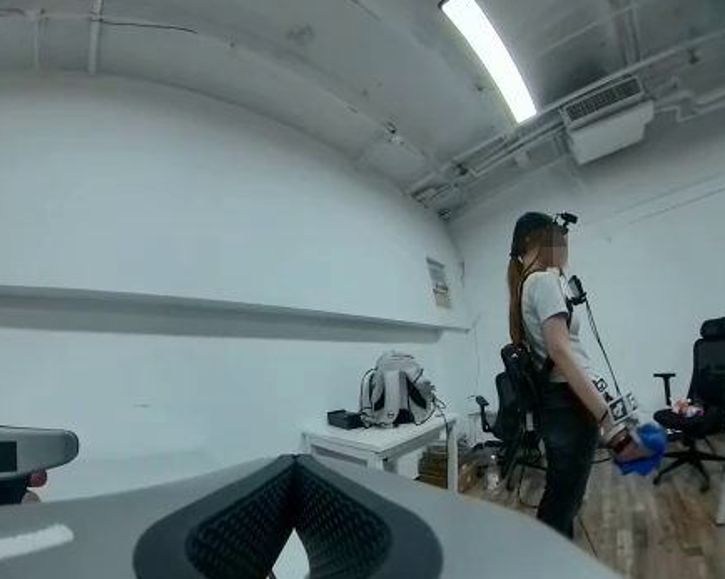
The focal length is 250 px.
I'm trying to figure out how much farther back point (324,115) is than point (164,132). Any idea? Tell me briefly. 78 cm farther.
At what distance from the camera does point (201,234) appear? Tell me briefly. Approximately 110 cm.
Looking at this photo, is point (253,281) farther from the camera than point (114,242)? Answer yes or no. Yes.
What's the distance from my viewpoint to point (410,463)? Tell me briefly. Roughly 179 cm from the viewpoint.
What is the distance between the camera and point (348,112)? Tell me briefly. Somewhere near 192 cm.
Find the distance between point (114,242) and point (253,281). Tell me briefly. Close to 69 cm.
